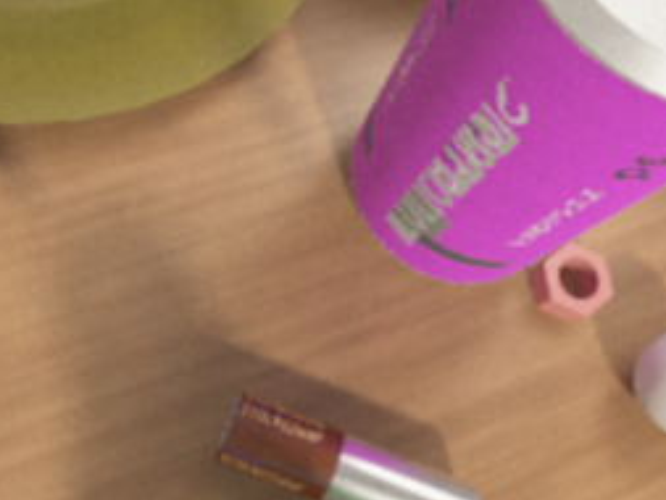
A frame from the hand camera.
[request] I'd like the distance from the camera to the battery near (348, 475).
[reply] 18.9 cm
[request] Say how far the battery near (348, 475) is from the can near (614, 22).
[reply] 12.3 cm
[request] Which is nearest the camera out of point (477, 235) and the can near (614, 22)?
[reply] the can near (614, 22)
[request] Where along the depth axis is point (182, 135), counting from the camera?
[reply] 22.3 cm
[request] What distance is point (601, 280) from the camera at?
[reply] 22.6 cm
